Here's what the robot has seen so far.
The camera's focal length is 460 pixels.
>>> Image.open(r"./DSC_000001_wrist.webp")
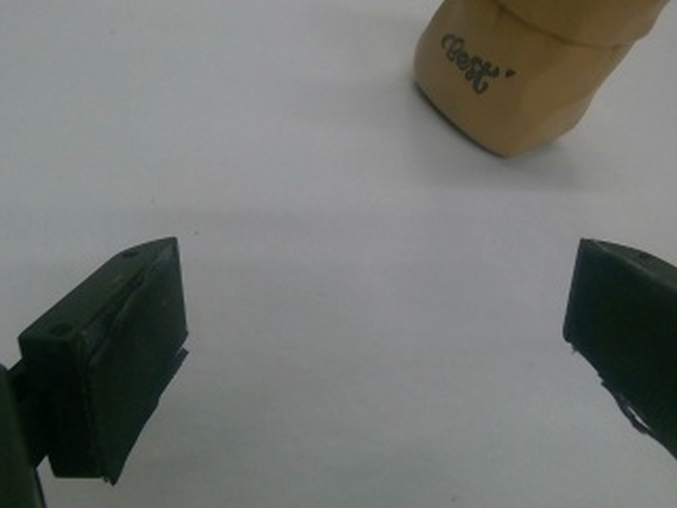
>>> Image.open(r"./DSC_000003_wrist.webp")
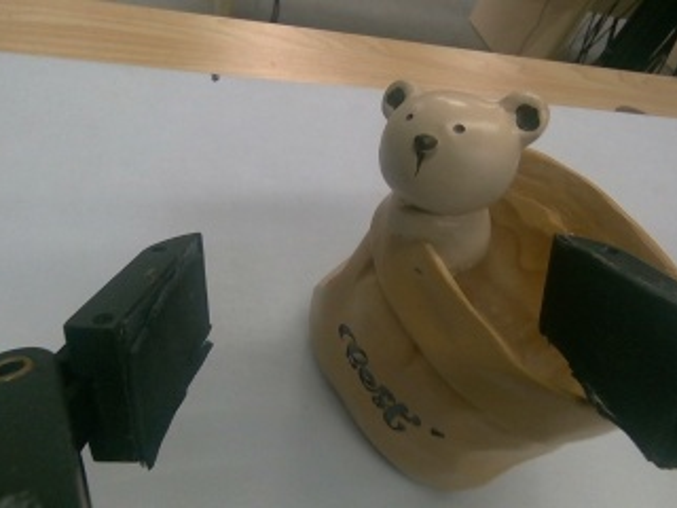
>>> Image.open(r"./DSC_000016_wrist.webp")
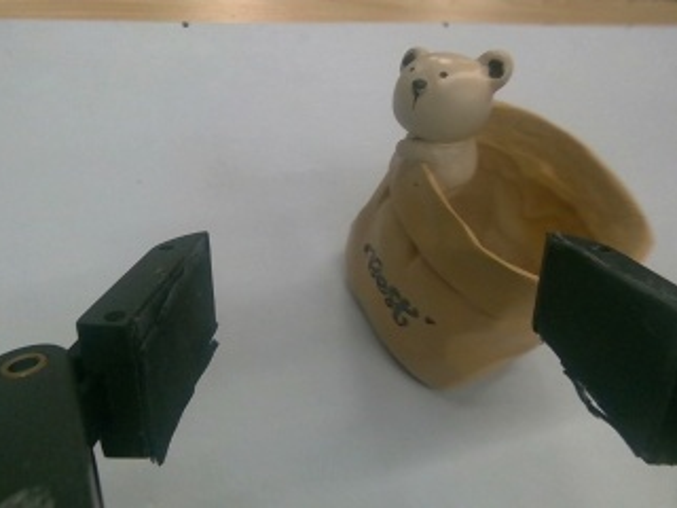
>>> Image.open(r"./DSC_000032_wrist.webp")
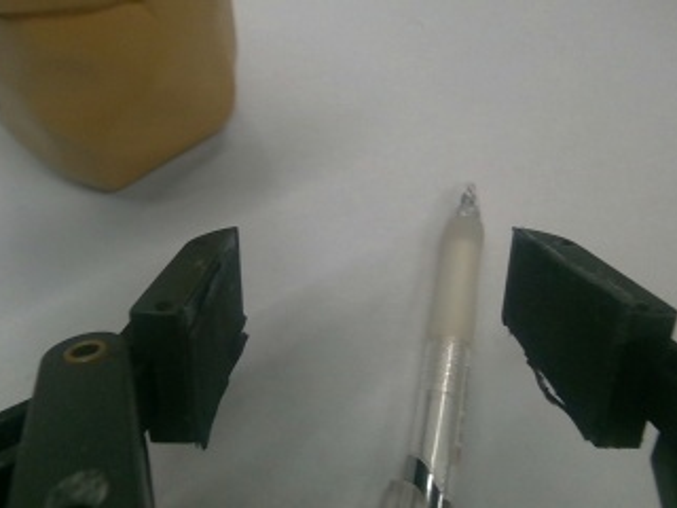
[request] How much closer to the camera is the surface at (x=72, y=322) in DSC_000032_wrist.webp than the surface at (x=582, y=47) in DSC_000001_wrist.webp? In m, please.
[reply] 0.057 m
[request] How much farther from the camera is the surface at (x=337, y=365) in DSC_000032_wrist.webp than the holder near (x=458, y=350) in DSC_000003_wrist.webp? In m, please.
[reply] 0.033 m
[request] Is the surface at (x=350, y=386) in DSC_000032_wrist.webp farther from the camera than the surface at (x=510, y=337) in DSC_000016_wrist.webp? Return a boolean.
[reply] false
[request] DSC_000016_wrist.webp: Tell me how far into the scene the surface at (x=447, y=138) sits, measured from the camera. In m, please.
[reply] 0.129 m
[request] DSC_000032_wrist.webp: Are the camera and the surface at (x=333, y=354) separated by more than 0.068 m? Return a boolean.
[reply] true
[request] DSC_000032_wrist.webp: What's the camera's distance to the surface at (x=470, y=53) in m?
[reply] 0.189 m
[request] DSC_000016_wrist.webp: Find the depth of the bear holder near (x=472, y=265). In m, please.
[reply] 0.124 m
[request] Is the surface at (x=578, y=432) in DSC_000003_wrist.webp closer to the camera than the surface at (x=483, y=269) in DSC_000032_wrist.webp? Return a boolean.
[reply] true
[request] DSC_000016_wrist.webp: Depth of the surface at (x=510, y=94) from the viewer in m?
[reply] 0.319 m
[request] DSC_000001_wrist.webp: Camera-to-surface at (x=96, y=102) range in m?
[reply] 0.184 m
